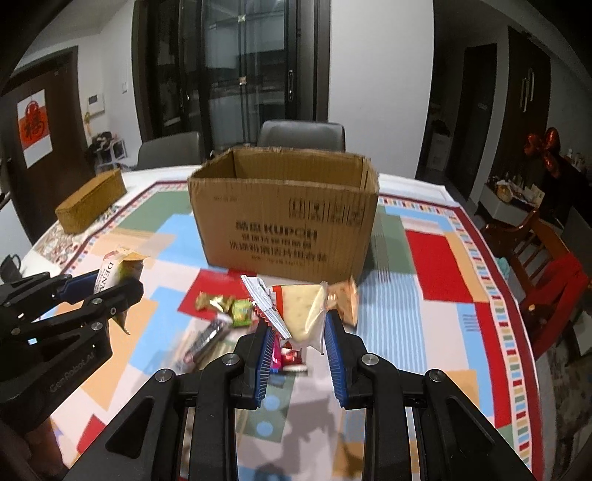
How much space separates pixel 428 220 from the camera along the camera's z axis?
46.6cm

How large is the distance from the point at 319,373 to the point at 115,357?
279mm

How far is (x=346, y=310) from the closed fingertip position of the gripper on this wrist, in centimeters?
13.6

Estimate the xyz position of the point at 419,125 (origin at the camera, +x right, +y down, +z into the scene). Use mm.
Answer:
(713, -764, 1055)

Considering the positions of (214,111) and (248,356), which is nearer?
(248,356)

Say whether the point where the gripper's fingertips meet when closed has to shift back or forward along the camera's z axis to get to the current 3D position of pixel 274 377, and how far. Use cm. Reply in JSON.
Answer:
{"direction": "forward", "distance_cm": 9.6}

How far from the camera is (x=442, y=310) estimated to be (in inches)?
11.18

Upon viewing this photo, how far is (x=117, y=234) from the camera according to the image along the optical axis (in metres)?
0.427

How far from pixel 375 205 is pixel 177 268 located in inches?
12.60

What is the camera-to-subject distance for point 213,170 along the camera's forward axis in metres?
0.312

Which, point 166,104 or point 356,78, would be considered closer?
point 356,78

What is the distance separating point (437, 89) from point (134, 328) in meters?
4.183

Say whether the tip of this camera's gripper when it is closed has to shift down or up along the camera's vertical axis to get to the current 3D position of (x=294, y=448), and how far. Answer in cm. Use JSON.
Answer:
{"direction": "down", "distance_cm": 15.4}

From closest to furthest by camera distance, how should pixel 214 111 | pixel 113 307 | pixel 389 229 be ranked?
pixel 113 307
pixel 389 229
pixel 214 111

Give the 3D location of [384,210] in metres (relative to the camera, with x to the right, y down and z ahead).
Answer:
(0.195, -0.102, 0.492)

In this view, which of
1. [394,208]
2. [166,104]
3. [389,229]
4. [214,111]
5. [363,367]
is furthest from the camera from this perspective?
[166,104]

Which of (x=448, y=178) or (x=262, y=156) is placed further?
(x=448, y=178)

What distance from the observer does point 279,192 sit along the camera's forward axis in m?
0.238

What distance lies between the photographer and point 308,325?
0.109 metres

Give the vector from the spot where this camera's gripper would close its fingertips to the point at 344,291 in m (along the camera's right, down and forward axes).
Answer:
(0.054, 0.008, 0.143)

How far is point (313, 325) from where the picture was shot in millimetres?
110

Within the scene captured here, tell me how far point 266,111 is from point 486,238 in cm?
144.7

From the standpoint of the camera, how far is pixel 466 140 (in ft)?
7.012

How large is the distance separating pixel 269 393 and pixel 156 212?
0.505 m

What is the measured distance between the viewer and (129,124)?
1357mm

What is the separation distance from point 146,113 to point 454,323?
7.473 ft

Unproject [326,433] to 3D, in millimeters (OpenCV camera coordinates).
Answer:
(28, 180, 177)
